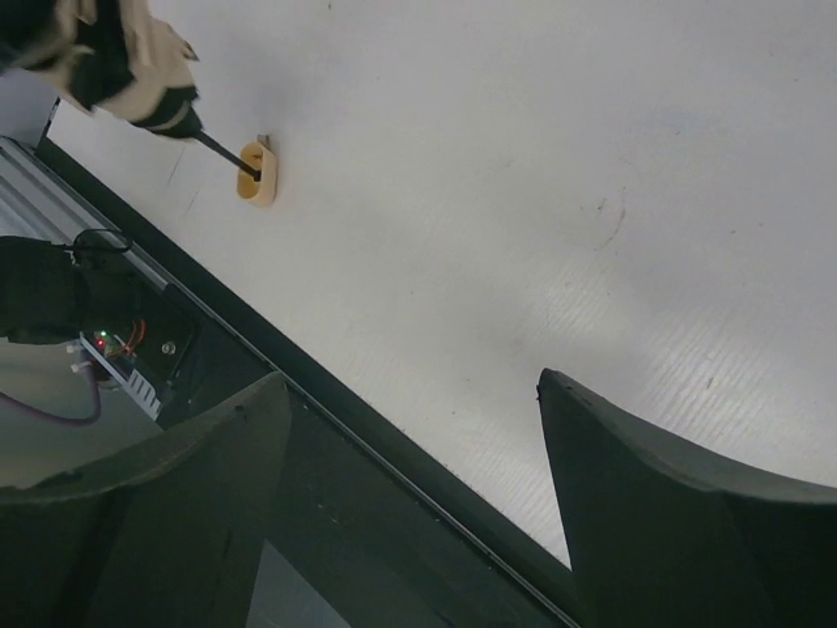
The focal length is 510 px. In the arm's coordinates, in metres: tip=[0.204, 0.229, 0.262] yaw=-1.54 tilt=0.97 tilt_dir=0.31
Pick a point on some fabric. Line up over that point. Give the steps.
Fabric: pixel (114, 59)
Where the gripper would land: (546, 353)
Error right in the picture ≈ -0.192 m
Error up in the picture ≈ 0.161 m
Picture right, in the arm's axes = (cos(yaw), sin(yaw)) = (cos(-1.54), sin(-1.54)) = (0.031, -1.000)
Picture up, in the arm's axes = (-sin(yaw), cos(yaw)) = (1.000, 0.031)
Move = error right × picture right + error up × picture up = -0.192 × (0.031, -1.000) + 0.161 × (1.000, 0.031) = (0.155, 0.197) m
Goal = tip + move = (0.204, 0.229) + (0.155, 0.197) = (0.359, 0.426) m
Length of the move = √(0.155² + 0.197²) = 0.251 m
Already lined up (within 0.02 m)? 0.251 ≥ 0.02, so no
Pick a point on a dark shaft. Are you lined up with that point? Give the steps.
Dark shaft: pixel (233, 160)
Where the gripper would land: (546, 353)
Error right in the picture ≈ -0.265 m
Error up in the picture ≈ 0.171 m
Picture right, in the arm's axes = (cos(yaw), sin(yaw)) = (cos(-1.54), sin(-1.54)) = (0.031, -1.000)
Picture up, in the arm's axes = (-sin(yaw), cos(yaw)) = (1.000, 0.031)
Move = error right × picture right + error up × picture up = -0.265 × (0.031, -1.000) + 0.171 × (1.000, 0.031) = (0.163, 0.270) m
Goal = tip + move = (0.204, 0.229) + (0.163, 0.270) = (0.367, 0.499) m
Length of the move = √(0.163² + 0.270²) = 0.315 m
Lined up (within 0.02 m)? 0.315 ≥ 0.02, so no
